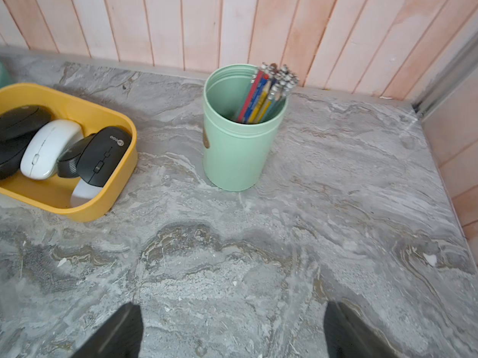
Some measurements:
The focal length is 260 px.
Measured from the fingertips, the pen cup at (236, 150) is 26.4 cm away.
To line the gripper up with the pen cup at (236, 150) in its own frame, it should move 0.1 cm to the left and 4.6 cm down.
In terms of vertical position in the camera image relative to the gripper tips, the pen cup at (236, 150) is further up.
